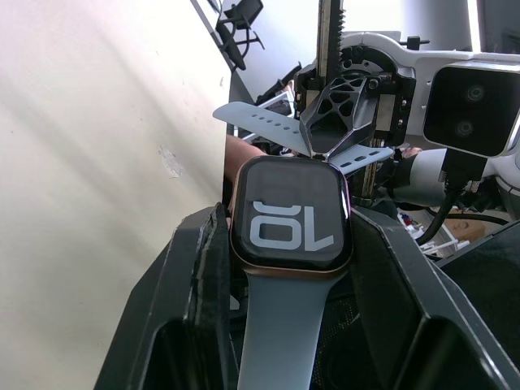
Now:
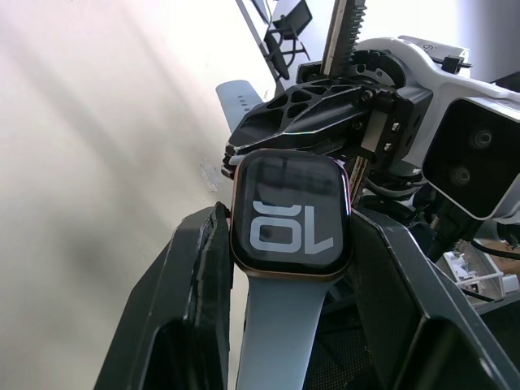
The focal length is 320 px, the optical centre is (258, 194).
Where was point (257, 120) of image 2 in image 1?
moved
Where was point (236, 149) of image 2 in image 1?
moved
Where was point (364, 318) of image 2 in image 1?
on the gripper
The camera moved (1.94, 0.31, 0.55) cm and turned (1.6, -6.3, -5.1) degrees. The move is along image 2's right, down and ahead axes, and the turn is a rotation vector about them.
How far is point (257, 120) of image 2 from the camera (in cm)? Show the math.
In image 1: it moved, so can't triangulate
Depth by eye ≈ 11.7 cm
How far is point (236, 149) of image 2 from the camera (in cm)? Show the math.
In image 1: it moved, so can't triangulate
Depth by eye ≈ 10.5 cm
